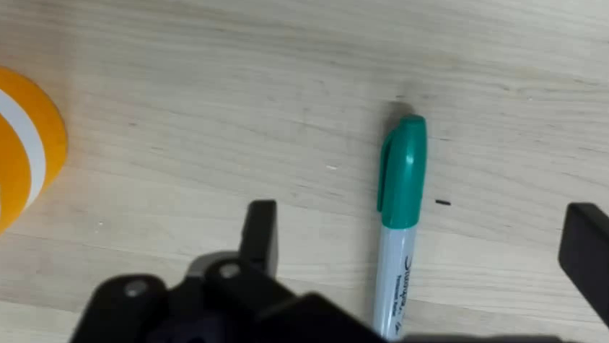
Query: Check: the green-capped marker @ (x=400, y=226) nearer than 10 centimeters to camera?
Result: no
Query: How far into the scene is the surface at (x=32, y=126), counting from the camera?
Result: 22.3 centimeters
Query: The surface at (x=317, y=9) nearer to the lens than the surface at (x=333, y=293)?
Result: yes
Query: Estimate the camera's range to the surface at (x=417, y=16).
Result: 22.7 centimeters
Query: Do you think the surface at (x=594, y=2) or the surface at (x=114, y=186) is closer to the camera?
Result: the surface at (x=594, y=2)
